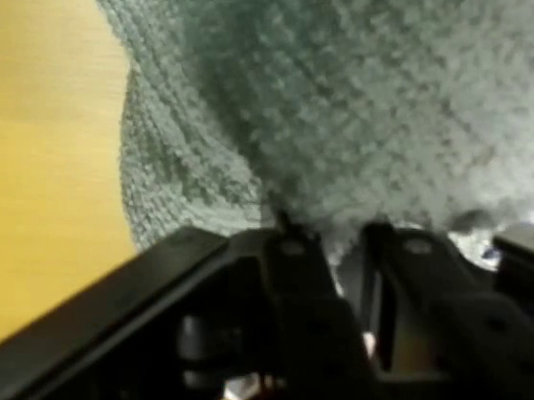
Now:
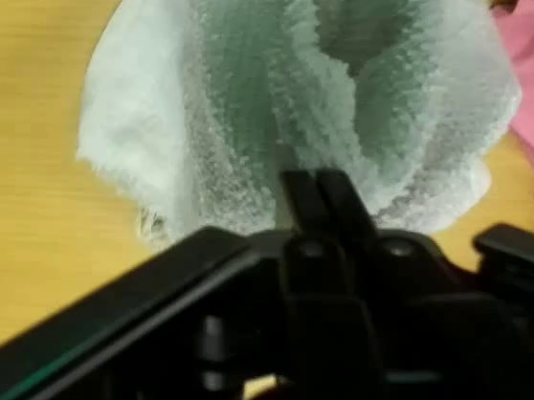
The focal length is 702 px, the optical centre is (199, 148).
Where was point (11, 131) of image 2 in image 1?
out of view
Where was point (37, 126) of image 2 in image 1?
out of view
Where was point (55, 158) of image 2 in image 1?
out of view
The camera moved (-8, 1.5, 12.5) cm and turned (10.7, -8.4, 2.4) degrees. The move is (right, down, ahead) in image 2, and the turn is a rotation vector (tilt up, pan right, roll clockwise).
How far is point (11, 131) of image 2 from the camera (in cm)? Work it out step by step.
In image 1: out of view, so can't triangulate
Estimated depth: about 46.4 cm
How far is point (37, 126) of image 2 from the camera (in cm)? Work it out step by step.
In image 1: out of view, so can't triangulate
Estimated depth: about 46.0 cm
